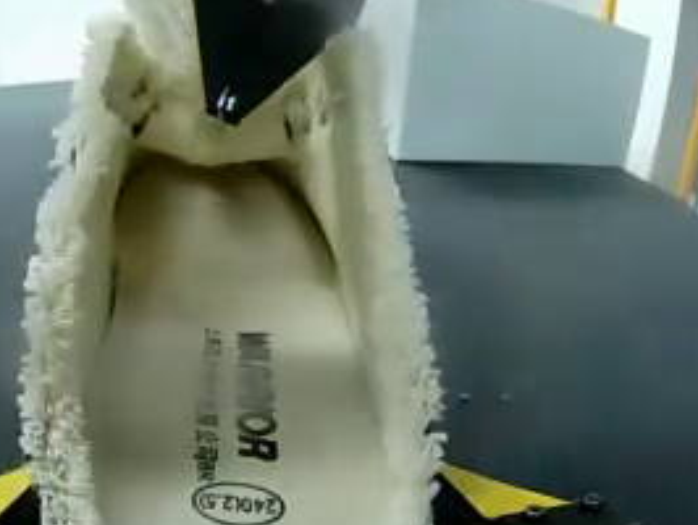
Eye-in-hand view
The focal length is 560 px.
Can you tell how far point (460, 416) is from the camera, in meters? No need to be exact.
0.17
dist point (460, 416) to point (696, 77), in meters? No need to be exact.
2.26
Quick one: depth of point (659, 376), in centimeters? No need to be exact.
20
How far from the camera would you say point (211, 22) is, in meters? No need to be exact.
0.12
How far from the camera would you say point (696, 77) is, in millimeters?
1789
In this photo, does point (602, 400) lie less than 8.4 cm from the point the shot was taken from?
No
